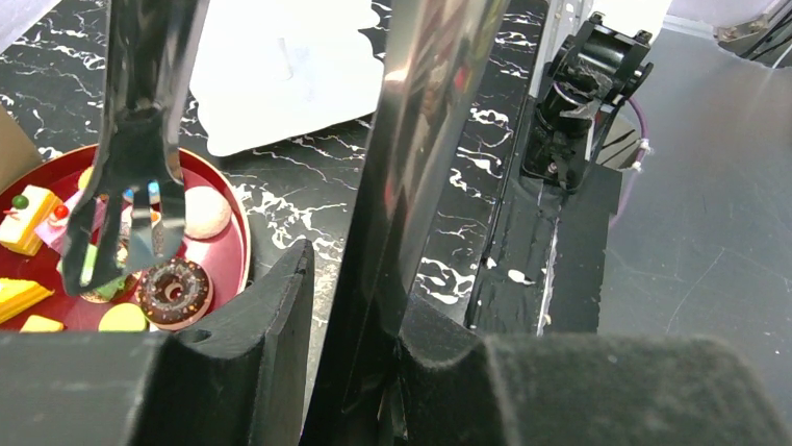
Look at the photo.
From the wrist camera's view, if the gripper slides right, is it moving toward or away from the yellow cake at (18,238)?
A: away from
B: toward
A
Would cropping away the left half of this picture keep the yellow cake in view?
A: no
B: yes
A
